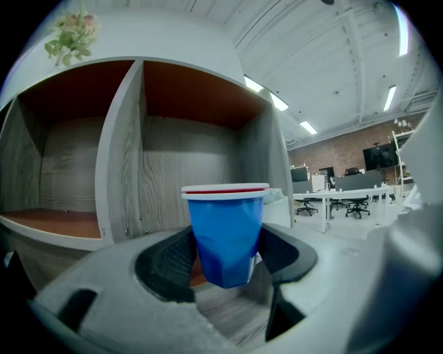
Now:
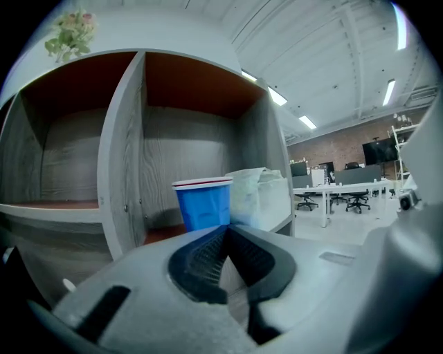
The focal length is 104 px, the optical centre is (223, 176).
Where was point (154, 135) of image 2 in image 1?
[154, 147]
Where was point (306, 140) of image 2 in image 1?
[306, 145]
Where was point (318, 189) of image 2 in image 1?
[318, 194]
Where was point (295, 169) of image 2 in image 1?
[296, 174]
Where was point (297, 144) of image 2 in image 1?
[297, 149]
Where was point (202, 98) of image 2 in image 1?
[203, 109]
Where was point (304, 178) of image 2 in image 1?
[304, 184]
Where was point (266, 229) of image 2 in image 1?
hidden
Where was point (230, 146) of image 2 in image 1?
[231, 157]
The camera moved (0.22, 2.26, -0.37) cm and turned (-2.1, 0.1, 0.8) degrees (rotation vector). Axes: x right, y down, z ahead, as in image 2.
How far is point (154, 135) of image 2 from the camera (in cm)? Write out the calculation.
In image 1: (154, 147)
Lens distortion: too large to triangulate
Depth by eye ~ 19.2 cm
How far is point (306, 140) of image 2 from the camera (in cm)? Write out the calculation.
In image 1: (306, 145)
Lens distortion: too large to triangulate
Depth by eye ~ 398.0 cm
